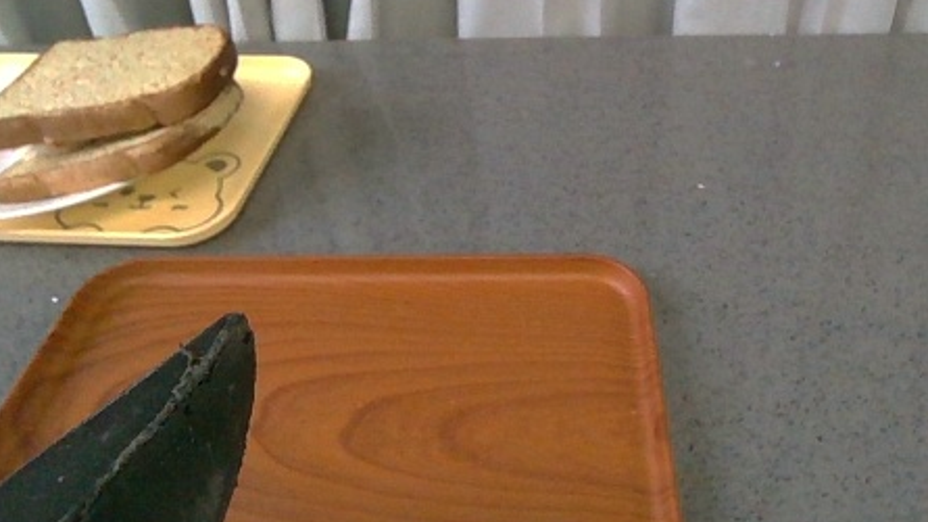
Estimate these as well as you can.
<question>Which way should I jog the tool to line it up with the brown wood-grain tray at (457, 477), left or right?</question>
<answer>Left</answer>
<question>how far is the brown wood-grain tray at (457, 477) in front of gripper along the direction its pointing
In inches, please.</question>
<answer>About 6.4 inches</answer>
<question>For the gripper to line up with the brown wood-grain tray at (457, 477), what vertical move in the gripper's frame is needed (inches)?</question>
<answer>9.0 inches down</answer>
